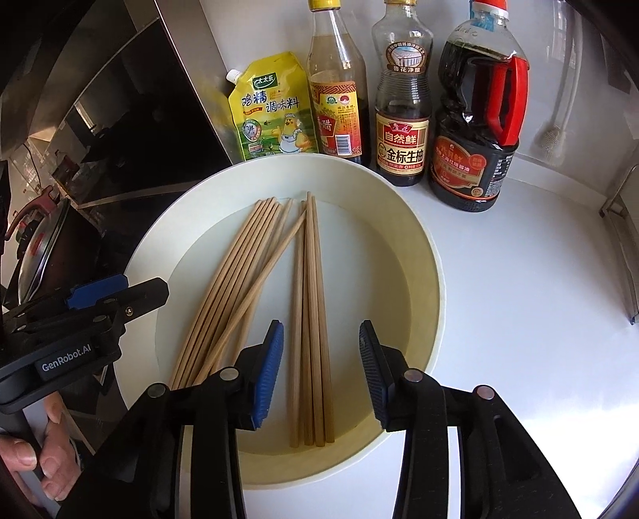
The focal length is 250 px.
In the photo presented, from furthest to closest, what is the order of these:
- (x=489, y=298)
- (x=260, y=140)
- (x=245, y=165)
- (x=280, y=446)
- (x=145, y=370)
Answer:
(x=260, y=140) → (x=245, y=165) → (x=489, y=298) → (x=145, y=370) → (x=280, y=446)

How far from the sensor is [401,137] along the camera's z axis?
225 mm

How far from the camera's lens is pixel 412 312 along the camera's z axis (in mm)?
188

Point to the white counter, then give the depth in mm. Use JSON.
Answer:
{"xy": [519, 319], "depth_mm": 186}

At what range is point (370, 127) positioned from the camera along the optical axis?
0.849 ft

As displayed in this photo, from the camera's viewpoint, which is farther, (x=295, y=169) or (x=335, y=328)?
(x=295, y=169)

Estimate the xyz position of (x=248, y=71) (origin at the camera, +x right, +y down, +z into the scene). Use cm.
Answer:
(-10.1, -28.1, 24.8)

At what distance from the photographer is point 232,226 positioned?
0.271 meters

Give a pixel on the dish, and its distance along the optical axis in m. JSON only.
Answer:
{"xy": [423, 319], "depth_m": 0.158}

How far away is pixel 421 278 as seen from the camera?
0.559 feet

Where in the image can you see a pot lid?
(40,260)

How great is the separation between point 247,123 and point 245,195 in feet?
0.446

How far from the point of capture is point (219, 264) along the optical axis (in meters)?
0.246

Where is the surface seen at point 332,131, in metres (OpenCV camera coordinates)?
(0.013, -0.163, 0.252)

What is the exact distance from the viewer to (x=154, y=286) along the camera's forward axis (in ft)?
0.421

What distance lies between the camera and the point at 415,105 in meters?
0.196

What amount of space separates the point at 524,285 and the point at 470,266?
0.237 ft

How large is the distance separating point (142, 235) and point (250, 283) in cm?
28.8

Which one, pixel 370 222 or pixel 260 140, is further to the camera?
pixel 260 140

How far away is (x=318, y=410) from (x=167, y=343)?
0.168m
